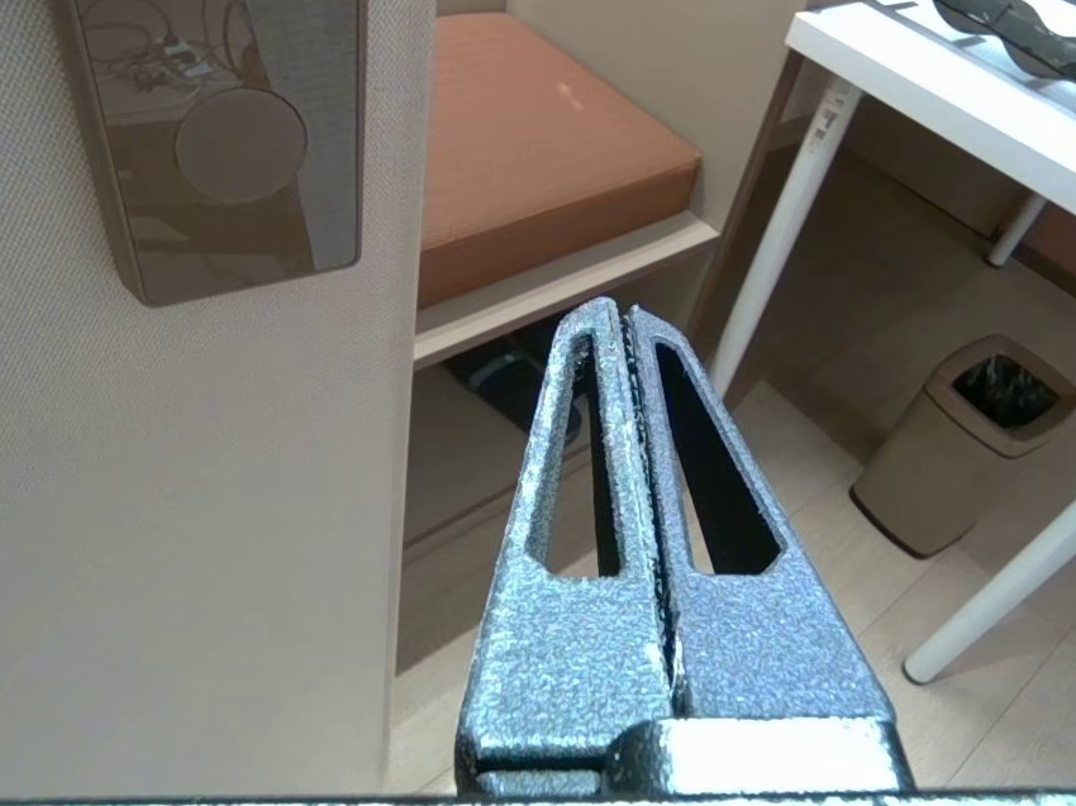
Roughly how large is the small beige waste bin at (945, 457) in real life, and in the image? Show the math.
Real size: about 34.7 cm
Opposite edges: (882, 529), (1035, 355)
Apparent size = sqrt((1035 - 882)^2 + (529 - 355)^2) = 232 px
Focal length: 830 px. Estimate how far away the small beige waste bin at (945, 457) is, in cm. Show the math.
Depth = focal length * real size / apparent size = 830 * 34.7 / 232 = 124.1 cm
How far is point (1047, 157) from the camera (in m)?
0.728
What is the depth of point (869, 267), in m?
1.807
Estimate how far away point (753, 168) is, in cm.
100.8
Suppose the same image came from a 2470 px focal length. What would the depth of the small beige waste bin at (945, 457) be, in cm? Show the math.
Depth = focal length * real size / apparent size = 2470 * 34.7 / 232 = 369.4 cm
